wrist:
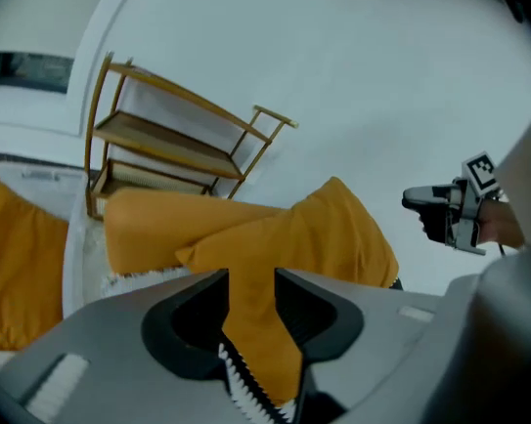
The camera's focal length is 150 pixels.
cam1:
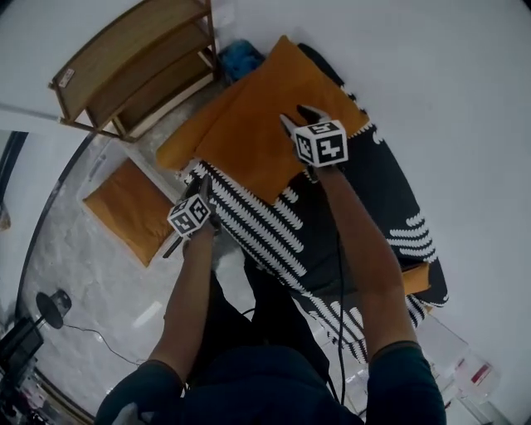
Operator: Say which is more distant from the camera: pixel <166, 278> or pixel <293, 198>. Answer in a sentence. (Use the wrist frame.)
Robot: Seen from the camera, of pixel <166, 278> and pixel <293, 198> the further one is pixel <293, 198>.
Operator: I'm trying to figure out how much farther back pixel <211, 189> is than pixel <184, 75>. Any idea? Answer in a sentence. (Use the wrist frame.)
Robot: The distance from the camera to pixel <211, 189> exceeds that to pixel <184, 75> by 51.0 centimeters.
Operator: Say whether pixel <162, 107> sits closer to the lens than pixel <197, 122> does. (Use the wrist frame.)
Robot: Yes.
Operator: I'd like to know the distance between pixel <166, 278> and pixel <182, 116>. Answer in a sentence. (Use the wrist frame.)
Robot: The direct distance between pixel <166, 278> and pixel <182, 116> works out to 71.7 centimeters.
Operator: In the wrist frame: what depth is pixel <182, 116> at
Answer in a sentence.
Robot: The camera depth at pixel <182, 116> is 57.0 centimeters.
